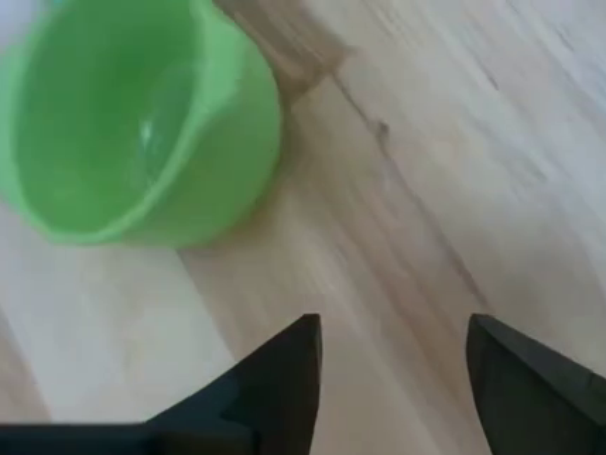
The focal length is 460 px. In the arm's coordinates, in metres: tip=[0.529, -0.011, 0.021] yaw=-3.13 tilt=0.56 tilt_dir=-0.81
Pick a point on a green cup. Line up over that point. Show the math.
Green cup: pixel (123, 119)
Spot straight below the gripper: (419, 327)
Gap right in the picture ~ -0.095 m
Gap up in the picture ~ 0.066 m
Picture right, in the arm's axes = (cos(yaw), sin(yaw)) = (cos(-3.13), sin(-3.13)) = (-1.000, -0.012)
Picture up, in the arm's axes = (-sin(yaw), cos(yaw)) = (0.012, -1.000)
Move = gap right * picture right + gap up * picture up = -0.095 * (-1.000, -0.012) + 0.066 * (0.012, -1.000) = (0.096, -0.065) m
Goal = tip + move = (0.529, -0.011) + (0.096, -0.065) = (0.625, -0.076) m
Distance to move = sqrt(0.096**2 + (-0.065)**2) = 0.116 m
Lined up to begin with (within 0.02 m)? 0.116 >= 0.02, so no
